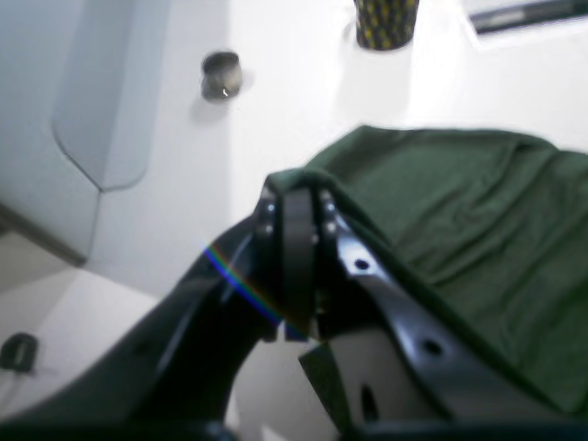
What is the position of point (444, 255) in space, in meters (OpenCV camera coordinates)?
(0.146, 0.034, 0.354)

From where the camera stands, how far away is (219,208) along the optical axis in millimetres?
417

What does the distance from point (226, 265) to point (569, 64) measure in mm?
546

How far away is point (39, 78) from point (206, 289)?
1.386 feet

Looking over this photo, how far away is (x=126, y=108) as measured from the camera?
0.535 metres

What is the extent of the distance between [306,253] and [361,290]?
2.3 cm

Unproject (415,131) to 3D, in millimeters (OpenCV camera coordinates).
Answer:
(143, -104, 432)

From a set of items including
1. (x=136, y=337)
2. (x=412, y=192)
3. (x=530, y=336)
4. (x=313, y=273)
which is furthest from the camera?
(x=412, y=192)

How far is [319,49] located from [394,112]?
0.526ft

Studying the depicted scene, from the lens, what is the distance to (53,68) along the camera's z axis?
40.5 centimetres

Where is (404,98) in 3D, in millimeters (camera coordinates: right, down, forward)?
(138, -153, 460)

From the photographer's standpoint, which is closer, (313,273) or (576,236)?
(313,273)

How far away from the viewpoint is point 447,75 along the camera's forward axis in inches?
18.44

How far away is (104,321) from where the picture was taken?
0.374 metres

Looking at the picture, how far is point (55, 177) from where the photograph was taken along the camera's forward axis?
1.266ft

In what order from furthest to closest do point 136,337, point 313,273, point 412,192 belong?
point 412,192 > point 313,273 > point 136,337

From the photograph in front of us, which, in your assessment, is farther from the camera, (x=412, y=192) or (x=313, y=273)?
(x=412, y=192)

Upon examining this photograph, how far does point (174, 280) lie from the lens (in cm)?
38.1

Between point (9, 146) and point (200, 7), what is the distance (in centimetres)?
44.5

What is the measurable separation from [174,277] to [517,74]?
472 mm

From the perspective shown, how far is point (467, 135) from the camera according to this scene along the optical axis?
1.377ft

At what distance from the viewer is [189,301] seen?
73 millimetres

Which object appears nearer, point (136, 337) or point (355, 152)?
point (136, 337)
